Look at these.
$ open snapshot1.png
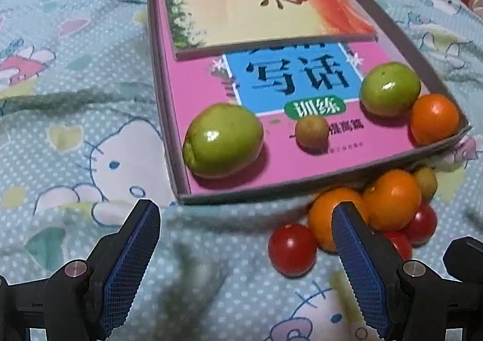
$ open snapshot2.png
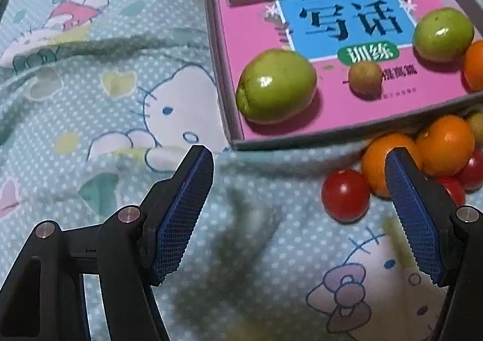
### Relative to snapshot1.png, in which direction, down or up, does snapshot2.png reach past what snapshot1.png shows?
down

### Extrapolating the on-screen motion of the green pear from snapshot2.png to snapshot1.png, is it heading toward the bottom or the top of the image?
the bottom

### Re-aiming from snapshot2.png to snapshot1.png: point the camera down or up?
up

